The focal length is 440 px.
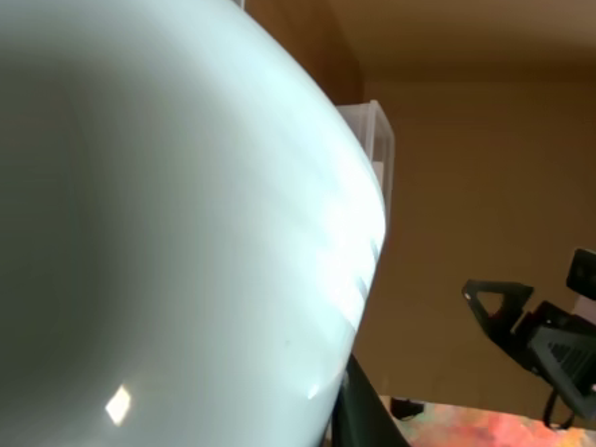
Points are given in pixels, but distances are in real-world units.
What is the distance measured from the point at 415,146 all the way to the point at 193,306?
101.1cm

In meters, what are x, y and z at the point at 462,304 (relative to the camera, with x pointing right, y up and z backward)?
(0.384, -0.190, -1.004)

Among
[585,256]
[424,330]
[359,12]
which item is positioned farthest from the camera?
[424,330]

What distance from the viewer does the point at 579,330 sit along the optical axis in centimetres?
33.6

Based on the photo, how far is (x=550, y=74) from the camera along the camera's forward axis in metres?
0.89

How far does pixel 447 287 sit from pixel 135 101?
102.8 cm

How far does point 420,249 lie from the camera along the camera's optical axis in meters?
1.03

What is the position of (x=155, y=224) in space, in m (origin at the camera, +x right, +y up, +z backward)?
(-0.023, 0.000, -0.073)

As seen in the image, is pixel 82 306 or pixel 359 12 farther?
pixel 359 12

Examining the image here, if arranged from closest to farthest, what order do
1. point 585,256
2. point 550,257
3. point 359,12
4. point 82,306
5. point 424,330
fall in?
point 82,306 → point 585,256 → point 359,12 → point 550,257 → point 424,330

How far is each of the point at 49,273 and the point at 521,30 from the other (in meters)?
0.82

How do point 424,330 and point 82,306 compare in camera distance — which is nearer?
point 82,306

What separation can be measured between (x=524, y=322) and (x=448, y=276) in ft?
1.97

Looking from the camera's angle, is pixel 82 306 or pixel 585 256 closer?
pixel 82 306

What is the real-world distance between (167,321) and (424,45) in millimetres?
842

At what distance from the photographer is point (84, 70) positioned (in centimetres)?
7.2

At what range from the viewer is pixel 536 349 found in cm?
32.2

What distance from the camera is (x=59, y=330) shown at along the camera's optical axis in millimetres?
69

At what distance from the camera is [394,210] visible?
1047 millimetres

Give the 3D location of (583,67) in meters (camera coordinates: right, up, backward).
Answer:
(0.571, 0.311, -0.838)

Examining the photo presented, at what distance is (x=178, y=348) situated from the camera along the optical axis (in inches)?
2.79

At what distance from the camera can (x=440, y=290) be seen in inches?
40.12
